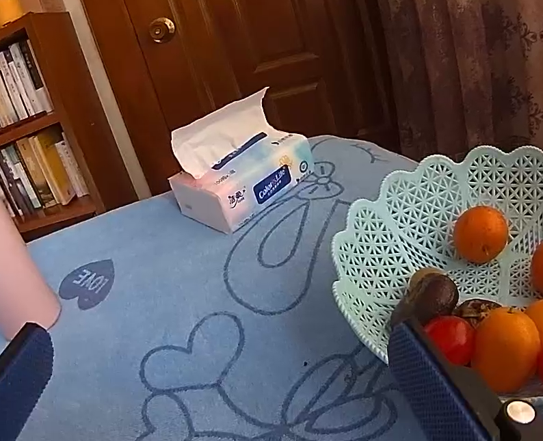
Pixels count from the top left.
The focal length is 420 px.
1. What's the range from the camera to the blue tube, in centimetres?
blue tube not found
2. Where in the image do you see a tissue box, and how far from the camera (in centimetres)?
column 241, row 180, 39.1cm
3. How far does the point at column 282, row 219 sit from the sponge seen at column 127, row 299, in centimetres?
can't see any sponge
